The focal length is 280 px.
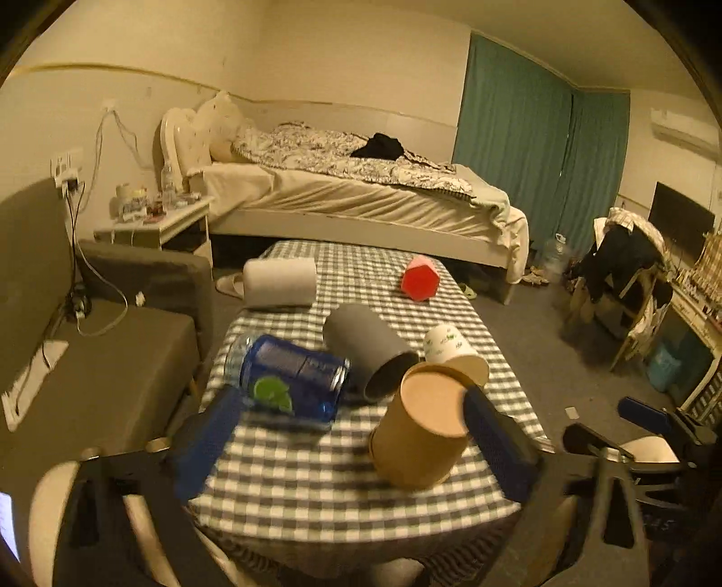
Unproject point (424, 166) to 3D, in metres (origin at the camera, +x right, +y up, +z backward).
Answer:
(0.537, 1.034, -1.772)

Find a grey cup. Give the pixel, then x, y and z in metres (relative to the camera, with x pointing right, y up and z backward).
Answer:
[368, 347], at (0.017, -0.037, -0.266)

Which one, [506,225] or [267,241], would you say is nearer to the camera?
[506,225]

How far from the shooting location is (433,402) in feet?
0.64

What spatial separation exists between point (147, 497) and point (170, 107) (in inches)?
68.09

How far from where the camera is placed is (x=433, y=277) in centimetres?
44.7

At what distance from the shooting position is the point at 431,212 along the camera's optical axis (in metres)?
1.32

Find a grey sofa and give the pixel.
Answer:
[90,361]

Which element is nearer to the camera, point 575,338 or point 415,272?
point 415,272

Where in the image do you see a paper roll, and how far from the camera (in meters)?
[280, 281], 0.367 meters

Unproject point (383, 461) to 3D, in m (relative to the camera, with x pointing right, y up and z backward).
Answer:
(0.028, -0.128, -0.208)

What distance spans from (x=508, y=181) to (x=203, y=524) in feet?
11.37

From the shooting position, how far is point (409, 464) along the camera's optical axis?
0.617 feet

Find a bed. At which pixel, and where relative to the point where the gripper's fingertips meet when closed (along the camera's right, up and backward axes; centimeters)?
(352, 190), offset (1.0, 60.7, -112.2)

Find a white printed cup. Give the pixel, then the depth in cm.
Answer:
(453, 350), 27.5 cm

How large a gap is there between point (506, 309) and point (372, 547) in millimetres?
1721

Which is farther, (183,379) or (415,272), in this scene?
(183,379)

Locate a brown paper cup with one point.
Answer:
(417, 435)

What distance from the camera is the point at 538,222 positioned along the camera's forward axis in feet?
9.08

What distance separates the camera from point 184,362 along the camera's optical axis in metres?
0.64

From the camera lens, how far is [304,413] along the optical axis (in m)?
0.22

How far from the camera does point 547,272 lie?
2.11 meters

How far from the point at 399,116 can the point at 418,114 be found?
199 millimetres
